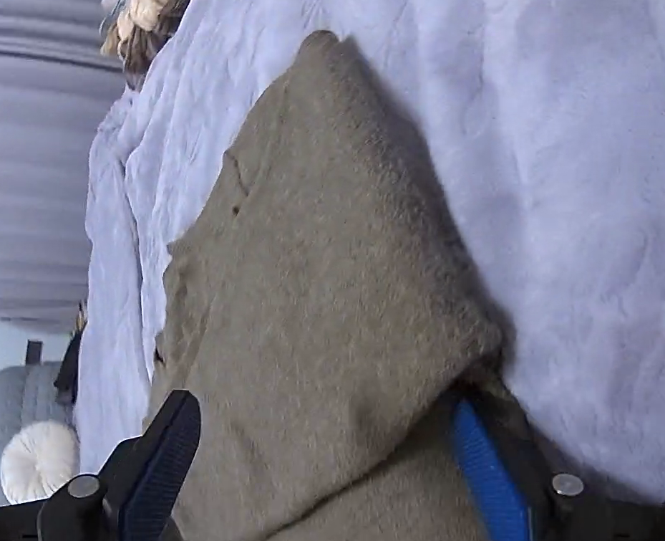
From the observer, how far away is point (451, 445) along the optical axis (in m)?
0.104

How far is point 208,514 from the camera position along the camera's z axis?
0.782ft

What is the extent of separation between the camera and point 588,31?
0.247ft

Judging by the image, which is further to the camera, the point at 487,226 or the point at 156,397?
the point at 156,397

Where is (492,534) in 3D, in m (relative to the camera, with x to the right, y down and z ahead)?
(0.033, 0.054, 0.075)

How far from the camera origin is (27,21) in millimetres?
1115

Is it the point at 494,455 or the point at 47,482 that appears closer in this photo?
the point at 494,455

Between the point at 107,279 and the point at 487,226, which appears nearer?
the point at 487,226

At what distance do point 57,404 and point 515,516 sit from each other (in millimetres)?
1832

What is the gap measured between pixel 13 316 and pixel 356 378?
2475mm

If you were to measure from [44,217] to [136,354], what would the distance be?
1.579 meters

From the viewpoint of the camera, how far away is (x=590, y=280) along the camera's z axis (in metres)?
0.080

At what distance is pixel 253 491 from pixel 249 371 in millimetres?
58

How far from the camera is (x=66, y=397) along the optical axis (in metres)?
1.439

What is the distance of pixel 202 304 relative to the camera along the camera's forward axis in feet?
0.908

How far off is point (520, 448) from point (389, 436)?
45mm

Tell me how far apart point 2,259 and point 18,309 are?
14.40 inches

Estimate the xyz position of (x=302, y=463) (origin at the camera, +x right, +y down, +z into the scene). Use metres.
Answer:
(-0.011, 0.072, 0.155)

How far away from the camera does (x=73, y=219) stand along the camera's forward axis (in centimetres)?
170.4

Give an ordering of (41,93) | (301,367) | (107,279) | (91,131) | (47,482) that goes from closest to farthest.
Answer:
(301,367), (107,279), (47,482), (41,93), (91,131)

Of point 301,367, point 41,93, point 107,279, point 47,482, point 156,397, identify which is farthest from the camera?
point 41,93

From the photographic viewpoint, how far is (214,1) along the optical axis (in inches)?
10.74

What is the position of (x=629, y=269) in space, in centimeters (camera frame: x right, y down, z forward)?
(5.8, -0.1, 7.2)
